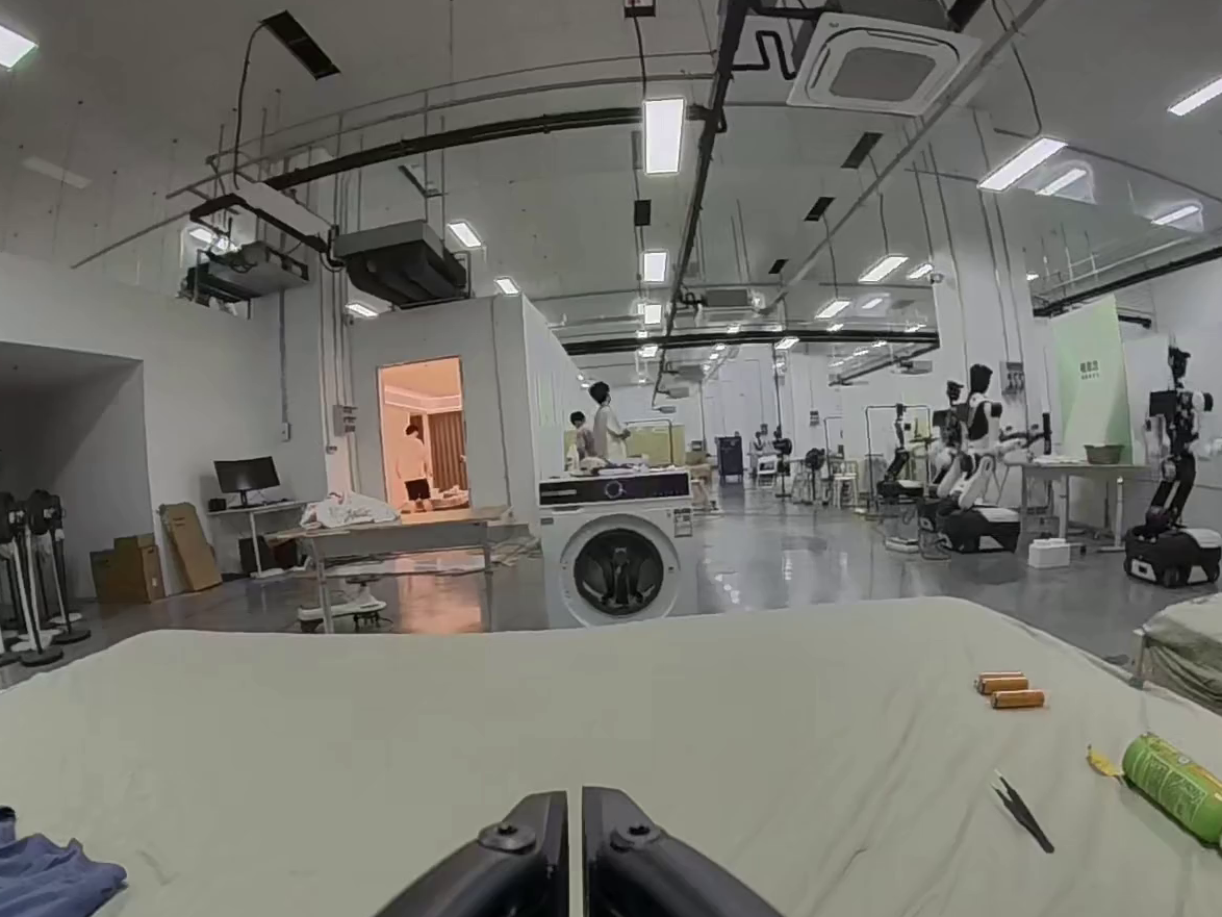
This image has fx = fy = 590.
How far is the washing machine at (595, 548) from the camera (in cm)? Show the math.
True span ≈ 56.1 cm
Edge pixels: (542, 552), (688, 542)
Span in pixels = √((688 − 542)² + (552 − 542)²) = 146 px
Depth = focal length × true span / span in pixels = 590 × 56.1 / 146 = 226.7 cm
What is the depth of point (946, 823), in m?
0.42
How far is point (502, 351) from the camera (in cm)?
702.4
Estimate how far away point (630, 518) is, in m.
2.23
